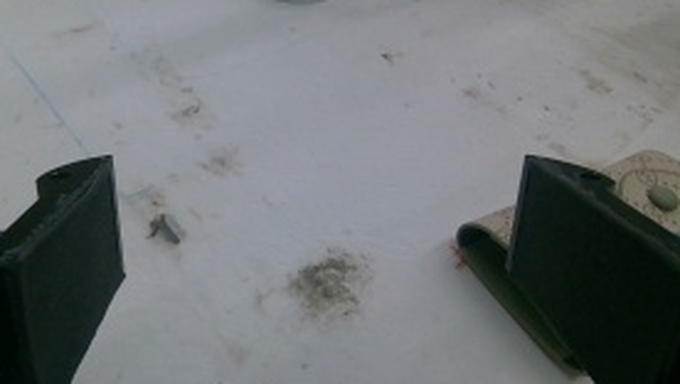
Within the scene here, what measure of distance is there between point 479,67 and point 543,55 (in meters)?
0.047

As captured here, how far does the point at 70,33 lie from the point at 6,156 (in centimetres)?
10.2

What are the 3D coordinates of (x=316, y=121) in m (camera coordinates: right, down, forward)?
(-0.012, -0.034, 0.263)

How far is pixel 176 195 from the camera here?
21.6 centimetres

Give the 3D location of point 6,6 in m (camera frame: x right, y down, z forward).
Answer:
(-0.201, -0.113, 0.296)

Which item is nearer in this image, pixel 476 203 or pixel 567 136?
pixel 476 203

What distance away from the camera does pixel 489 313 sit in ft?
0.663

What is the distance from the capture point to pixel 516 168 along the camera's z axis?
26.0 centimetres

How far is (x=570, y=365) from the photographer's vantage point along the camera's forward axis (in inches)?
7.47

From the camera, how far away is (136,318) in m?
0.177

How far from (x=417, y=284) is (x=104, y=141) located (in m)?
0.149

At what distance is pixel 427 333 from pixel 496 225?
46 mm

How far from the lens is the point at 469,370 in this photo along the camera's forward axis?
0.610 ft

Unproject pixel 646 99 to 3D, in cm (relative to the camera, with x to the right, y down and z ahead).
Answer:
(16.6, -5.1, 31.6)

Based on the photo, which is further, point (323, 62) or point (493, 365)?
point (323, 62)

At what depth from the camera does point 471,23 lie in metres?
0.352

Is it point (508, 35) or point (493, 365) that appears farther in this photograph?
point (508, 35)

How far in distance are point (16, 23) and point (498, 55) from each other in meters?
0.284

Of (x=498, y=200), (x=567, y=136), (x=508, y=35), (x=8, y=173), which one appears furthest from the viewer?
(x=508, y=35)

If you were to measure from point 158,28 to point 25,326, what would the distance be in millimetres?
269

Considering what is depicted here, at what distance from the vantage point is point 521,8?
375mm

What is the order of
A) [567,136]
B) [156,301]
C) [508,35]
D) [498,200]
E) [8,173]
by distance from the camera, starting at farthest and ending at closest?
[508,35]
[567,136]
[498,200]
[8,173]
[156,301]

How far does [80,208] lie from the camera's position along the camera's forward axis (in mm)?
82
